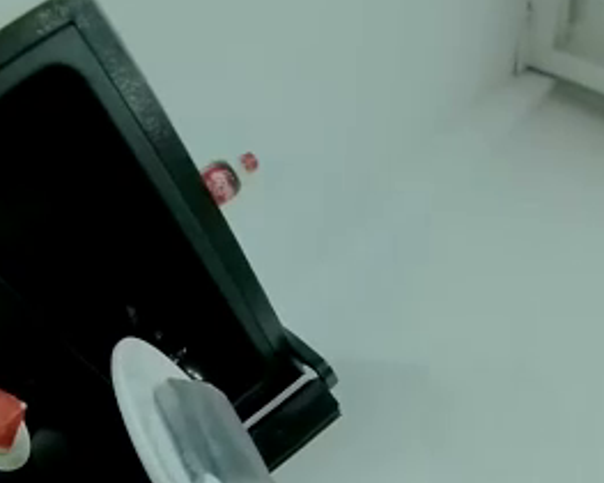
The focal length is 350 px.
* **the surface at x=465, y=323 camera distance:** 29.6 inches.
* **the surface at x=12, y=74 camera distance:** 6.0 inches.
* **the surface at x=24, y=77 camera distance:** 6.2 inches.
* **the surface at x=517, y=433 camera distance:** 22.7 inches.
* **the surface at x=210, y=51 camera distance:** 22.9 inches.
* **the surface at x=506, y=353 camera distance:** 27.3 inches.
